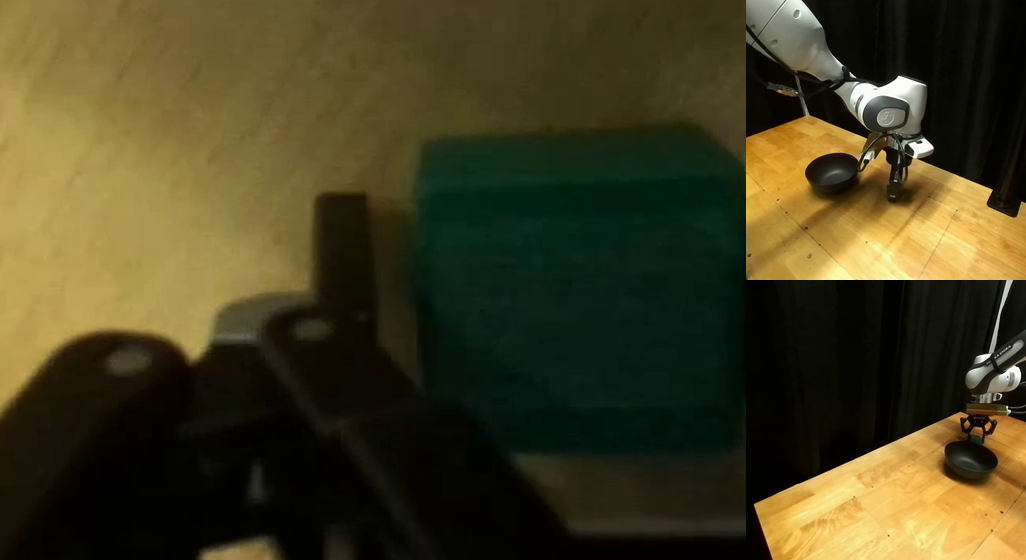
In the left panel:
Question: How wide does the hand have to open to take the green block located at (585, 303)?
Answer: Approximately 41 mm

